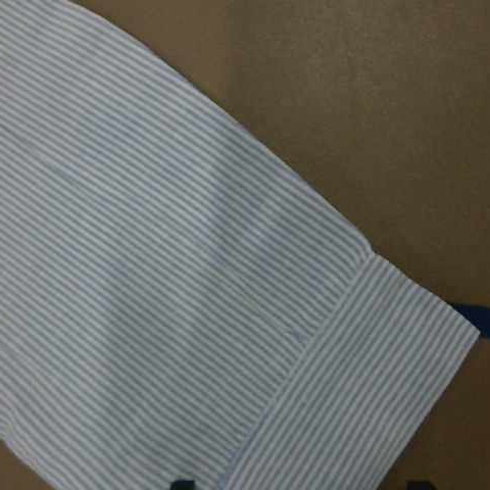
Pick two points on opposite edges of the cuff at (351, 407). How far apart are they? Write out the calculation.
True size ~ 4.3 cm
Endpoints: (293, 367), (405, 444)
Size in the image = sqrt((405 - 293)**2 + (444 - 367)**2) = 136 px
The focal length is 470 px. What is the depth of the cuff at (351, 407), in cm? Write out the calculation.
Depth = focal length * true size / size in the image = 470 * 4.3 / 136 = 14.9 cm
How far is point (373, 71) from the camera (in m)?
0.16
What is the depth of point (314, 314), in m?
0.15
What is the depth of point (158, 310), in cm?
16.1
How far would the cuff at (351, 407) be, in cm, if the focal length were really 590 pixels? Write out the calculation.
Depth = focal length * true size / size in the image = 590 * 4.3 / 136 = 18.7 cm
